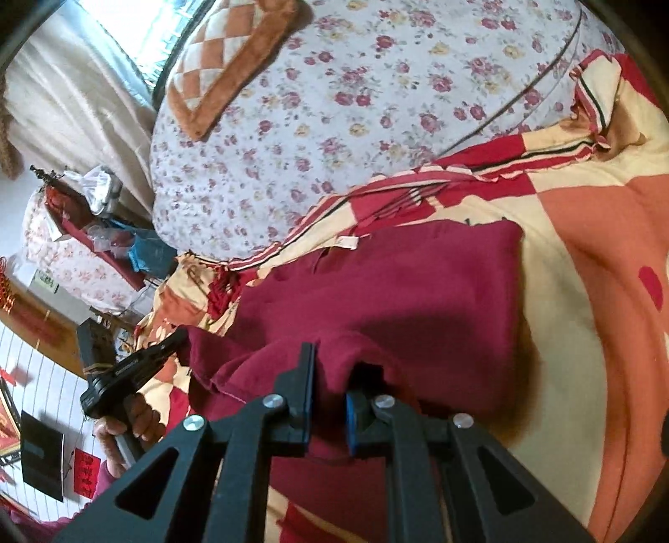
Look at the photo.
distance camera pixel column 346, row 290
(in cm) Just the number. 25.2
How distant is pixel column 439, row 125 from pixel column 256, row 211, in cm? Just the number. 39.0
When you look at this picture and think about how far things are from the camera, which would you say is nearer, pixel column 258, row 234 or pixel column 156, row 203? pixel column 258, row 234
